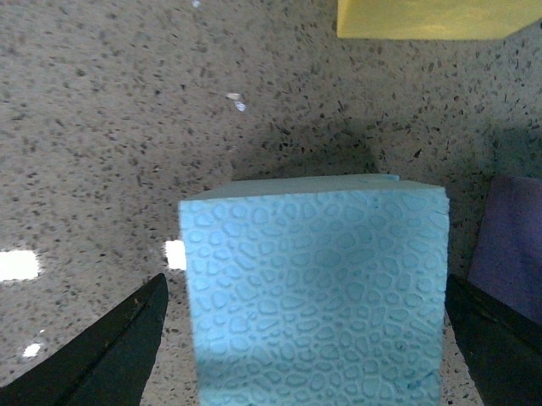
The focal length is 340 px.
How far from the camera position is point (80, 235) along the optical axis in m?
0.134

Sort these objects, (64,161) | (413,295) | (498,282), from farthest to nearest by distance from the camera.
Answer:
(64,161)
(498,282)
(413,295)

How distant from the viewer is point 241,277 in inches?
2.87

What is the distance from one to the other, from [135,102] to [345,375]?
11.3cm

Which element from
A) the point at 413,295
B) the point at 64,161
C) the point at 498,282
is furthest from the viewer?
the point at 64,161

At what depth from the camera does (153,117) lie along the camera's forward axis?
4.92 inches

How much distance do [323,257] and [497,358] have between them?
50 millimetres

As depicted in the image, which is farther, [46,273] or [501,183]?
[46,273]

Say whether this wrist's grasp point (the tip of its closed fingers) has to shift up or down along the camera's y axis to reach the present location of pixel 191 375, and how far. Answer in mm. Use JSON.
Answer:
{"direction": "down", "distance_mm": 49}

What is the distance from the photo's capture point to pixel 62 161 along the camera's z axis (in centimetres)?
13.0

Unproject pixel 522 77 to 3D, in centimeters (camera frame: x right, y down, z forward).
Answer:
(8.6, -4.5, 11.5)

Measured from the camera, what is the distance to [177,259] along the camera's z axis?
133 millimetres

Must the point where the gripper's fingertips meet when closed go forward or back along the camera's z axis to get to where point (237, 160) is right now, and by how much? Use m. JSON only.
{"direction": "forward", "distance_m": 0.025}

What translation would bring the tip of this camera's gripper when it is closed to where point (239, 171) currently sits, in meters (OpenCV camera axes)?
(-0.020, -0.036, 0.026)

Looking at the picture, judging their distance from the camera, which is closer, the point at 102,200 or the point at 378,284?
the point at 378,284

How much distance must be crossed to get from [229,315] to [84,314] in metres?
0.098

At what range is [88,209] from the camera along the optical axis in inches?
5.21

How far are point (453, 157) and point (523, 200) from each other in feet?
0.088

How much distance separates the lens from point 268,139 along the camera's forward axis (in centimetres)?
12.4

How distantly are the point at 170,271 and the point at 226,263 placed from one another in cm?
7.0

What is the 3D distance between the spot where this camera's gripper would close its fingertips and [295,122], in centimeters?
5.8

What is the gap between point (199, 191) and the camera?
12.8cm

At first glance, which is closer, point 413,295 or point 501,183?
point 413,295

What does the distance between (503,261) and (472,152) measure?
39mm

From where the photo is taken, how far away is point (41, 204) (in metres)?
0.133

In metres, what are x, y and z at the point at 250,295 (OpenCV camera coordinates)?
(-0.005, 0.019, 0.073)

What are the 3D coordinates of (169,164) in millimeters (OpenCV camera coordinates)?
(-38, -16, 127)
